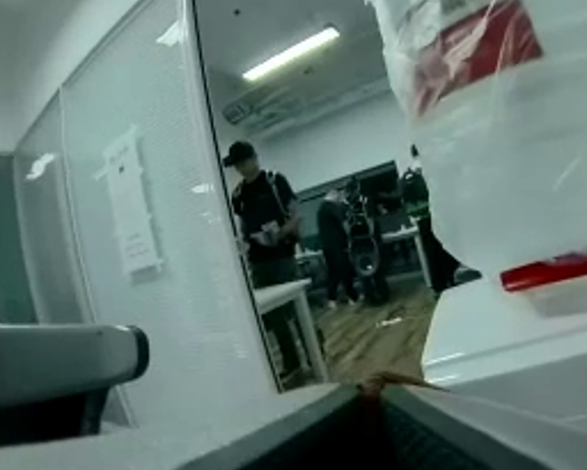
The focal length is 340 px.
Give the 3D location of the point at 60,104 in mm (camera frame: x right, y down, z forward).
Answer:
(-1618, -849, 2159)

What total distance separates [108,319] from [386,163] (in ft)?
9.809

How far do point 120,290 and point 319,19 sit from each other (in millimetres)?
3285

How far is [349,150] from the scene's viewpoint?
3.901 m

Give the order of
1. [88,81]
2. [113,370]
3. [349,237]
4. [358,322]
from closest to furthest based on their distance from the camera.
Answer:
[113,370], [88,81], [358,322], [349,237]

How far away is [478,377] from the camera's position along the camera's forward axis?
0.222 meters

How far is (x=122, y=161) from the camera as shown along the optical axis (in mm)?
1746

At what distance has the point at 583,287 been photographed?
0.698ft

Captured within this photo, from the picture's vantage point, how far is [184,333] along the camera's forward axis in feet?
5.329

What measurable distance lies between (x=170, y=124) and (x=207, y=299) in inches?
30.56

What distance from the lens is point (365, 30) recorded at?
3501mm

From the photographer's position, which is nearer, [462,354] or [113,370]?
[113,370]

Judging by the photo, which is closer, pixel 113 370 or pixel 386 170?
pixel 113 370

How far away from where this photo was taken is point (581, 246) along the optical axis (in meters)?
0.211

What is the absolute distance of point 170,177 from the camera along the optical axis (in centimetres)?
154.4

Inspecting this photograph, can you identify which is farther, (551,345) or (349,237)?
(349,237)

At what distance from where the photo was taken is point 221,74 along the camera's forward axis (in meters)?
4.128

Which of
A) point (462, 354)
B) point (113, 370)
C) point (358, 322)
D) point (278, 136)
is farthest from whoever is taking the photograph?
point (278, 136)

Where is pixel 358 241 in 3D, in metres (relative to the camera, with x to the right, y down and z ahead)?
(0.729, 0.082, 3.862)

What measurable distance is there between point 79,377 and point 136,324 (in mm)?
1931

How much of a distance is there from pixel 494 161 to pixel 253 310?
1231 millimetres

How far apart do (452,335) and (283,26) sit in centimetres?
409.2

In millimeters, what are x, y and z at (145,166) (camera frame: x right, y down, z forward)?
(-715, -320, 1645)
